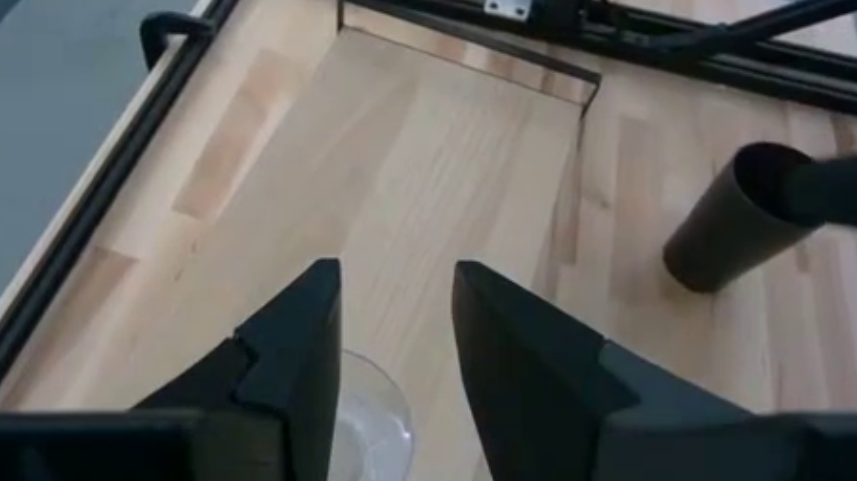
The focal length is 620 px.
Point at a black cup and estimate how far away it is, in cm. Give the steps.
Location: (743, 226)
Endpoints: (716, 177), (766, 258)
Span in pixels = sqrt((766 - 716)**2 + (258 - 177)**2) = 95 px
Actual span ~ 7.6 cm
Depth = focal length * actual span / span in pixels = 620 * 7.6 / 95 = 49.6 cm
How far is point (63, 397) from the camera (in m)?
0.47
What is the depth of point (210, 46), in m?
0.69
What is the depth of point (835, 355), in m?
0.51
